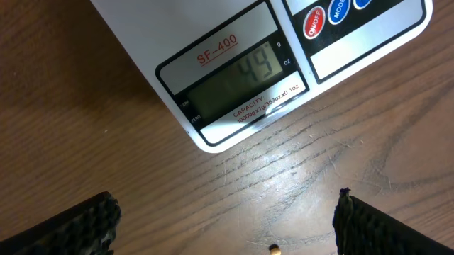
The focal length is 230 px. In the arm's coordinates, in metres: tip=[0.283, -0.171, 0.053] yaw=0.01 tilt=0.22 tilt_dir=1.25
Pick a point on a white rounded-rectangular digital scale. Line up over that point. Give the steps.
White rounded-rectangular digital scale: at (237, 59)
Where the gripper would land: (220, 153)
Offset right in the picture: about 0.009 m
Offset up in the picture: about 0.062 m
Picture right, in the arm's axes = (cos(yaw), sin(yaw)) = (cos(0.01), sin(0.01)) = (1.000, 0.010)
Picture up, in the arm's axes = (-sin(yaw), cos(yaw)) = (-0.010, 1.000)
Move = offset right * picture right + offset up * picture up = 0.009 * (1.000, 0.010) + 0.062 * (-0.010, 1.000) = (0.008, 0.062) m
New position = tip + move = (0.283, -0.171) + (0.008, 0.062) = (0.291, -0.109) m
Length of the move = sqrt(0.008^2 + 0.062^2) = 0.063 m
Lined up already (within 0.02 m)? 0.063 >= 0.02, so no
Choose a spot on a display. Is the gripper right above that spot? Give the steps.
Display: at (243, 77)
Where the gripper would land: (220, 153)
Offset right in the picture: about 0.013 m
Offset up in the picture: about 0.052 m
Picture right, in the arm's axes = (cos(yaw), sin(yaw)) = (cos(0.01), sin(0.01)) = (1.000, 0.010)
Picture up, in the arm's axes = (-sin(yaw), cos(yaw)) = (-0.010, 1.000)
Move = offset right * picture right + offset up * picture up = 0.013 * (1.000, 0.010) + 0.052 * (-0.010, 1.000) = (0.012, 0.052) m
New position = tip + move = (0.283, -0.171) + (0.012, 0.052) = (0.295, -0.119) m
Length of the move = sqrt(0.012^2 + 0.052^2) = 0.053 m
Lined up (within 0.02 m)? 0.053 >= 0.02, so no
